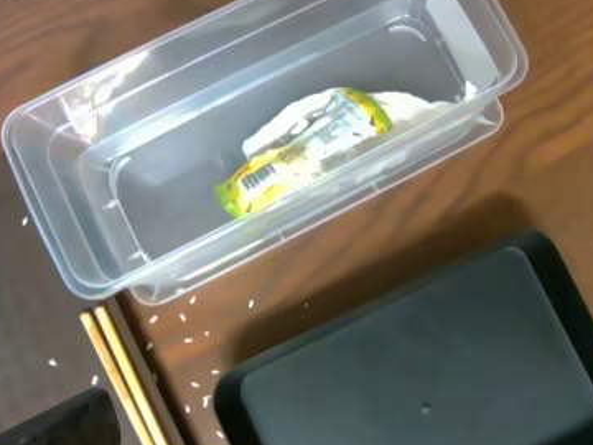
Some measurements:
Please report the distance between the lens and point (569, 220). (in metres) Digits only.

0.403

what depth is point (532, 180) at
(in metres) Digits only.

0.411

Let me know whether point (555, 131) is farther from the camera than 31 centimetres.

yep

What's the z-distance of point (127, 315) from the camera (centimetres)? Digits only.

43.3

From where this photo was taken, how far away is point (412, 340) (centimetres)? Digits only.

40.0

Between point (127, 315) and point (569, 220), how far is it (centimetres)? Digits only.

35.6

